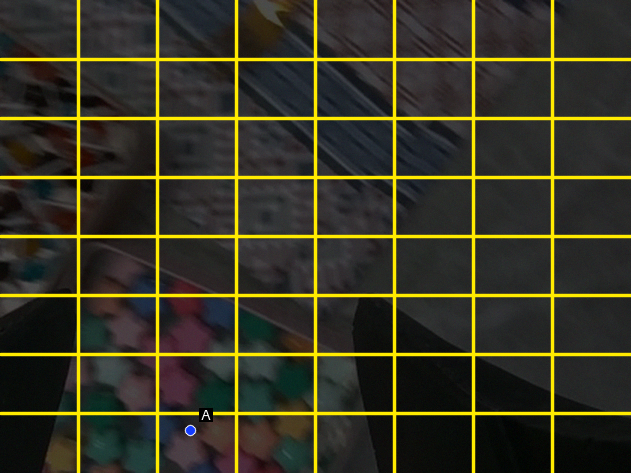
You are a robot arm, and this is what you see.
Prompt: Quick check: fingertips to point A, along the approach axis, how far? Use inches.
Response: around 2.1 inches

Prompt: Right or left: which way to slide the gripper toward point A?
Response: left

